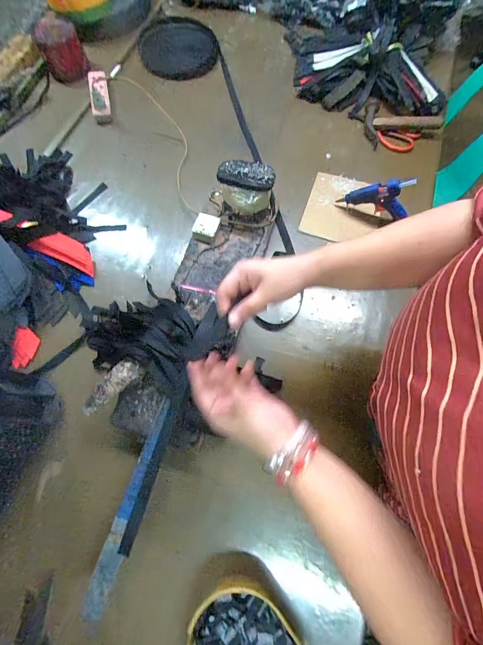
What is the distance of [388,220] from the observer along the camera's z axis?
2.070 ft

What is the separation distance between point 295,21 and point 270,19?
2.97 inches

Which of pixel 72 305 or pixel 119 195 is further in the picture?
pixel 119 195

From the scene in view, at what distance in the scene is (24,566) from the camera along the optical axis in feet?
1.345

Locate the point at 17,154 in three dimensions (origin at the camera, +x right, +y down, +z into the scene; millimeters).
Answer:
(-493, -370, 652)

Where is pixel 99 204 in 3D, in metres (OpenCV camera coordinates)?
(-0.310, -0.256, 0.645)

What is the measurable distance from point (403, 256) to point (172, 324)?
0.323 metres

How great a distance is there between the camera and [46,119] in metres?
0.680

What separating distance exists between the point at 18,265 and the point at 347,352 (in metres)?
0.608

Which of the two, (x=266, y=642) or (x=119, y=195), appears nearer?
(x=266, y=642)

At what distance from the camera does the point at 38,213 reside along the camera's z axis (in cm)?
57.2

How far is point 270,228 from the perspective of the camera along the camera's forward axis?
588 millimetres

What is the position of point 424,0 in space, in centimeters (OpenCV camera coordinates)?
(42.4, -74.4, 68.6)

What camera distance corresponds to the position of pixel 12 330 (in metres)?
0.522

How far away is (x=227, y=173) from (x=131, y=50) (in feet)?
1.792

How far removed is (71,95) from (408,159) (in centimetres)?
84.2

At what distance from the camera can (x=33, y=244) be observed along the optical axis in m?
0.539

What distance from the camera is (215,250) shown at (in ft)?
1.885

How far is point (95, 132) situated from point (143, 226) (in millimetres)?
287

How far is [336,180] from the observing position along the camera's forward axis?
0.655 meters

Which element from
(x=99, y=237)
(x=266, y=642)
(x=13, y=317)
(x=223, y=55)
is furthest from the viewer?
(x=223, y=55)

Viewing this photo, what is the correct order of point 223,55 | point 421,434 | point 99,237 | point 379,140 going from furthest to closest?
point 223,55 > point 379,140 > point 99,237 > point 421,434

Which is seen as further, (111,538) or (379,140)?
(379,140)
